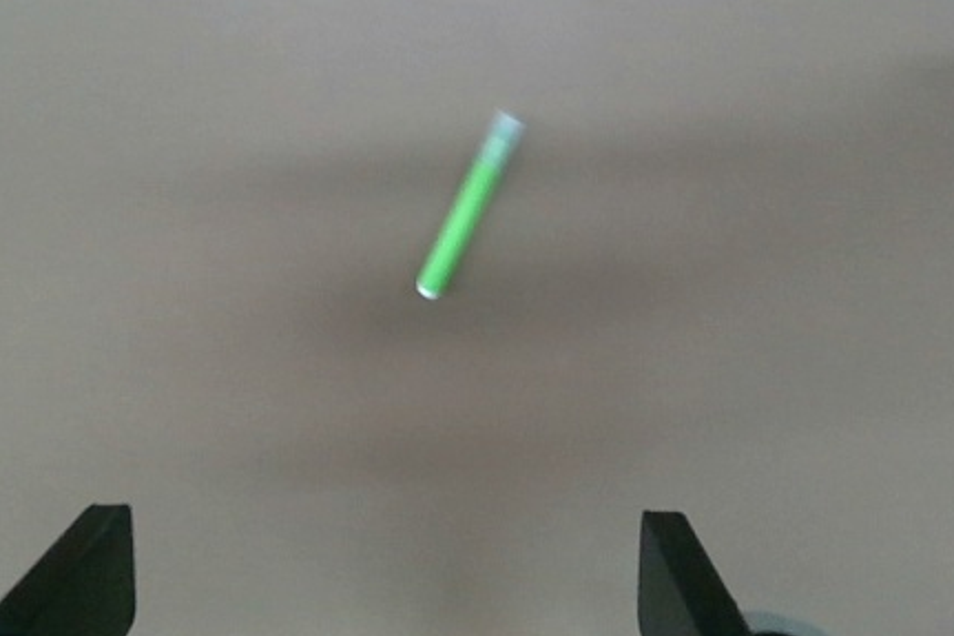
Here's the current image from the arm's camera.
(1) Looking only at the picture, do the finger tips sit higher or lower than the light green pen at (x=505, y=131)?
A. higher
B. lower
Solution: B.
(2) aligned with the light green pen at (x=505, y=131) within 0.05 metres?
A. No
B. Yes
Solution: A.
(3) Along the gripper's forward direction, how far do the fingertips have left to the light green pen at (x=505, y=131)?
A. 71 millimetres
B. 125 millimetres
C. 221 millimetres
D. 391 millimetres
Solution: D.
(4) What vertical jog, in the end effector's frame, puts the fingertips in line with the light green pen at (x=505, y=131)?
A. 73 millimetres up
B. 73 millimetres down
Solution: A.
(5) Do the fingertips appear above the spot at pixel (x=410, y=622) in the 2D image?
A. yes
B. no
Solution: A.
